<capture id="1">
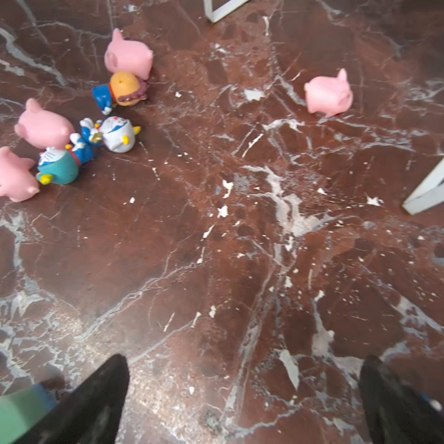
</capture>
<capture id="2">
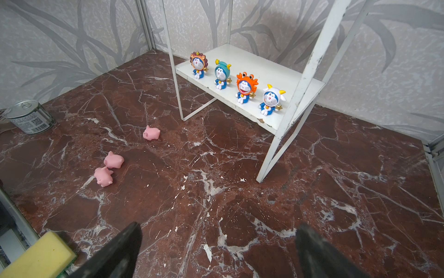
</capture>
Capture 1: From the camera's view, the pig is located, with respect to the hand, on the right.
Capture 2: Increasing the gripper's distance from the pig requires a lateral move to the right.
